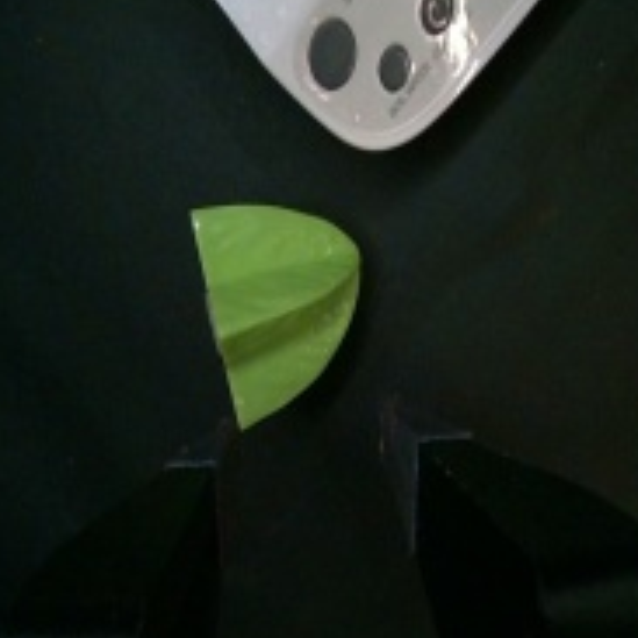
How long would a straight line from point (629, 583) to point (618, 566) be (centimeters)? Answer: 0.2
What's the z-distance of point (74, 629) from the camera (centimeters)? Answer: 6.8
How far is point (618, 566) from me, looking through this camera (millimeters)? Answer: 73
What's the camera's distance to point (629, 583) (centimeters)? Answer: 7.3
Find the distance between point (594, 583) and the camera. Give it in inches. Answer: 2.9
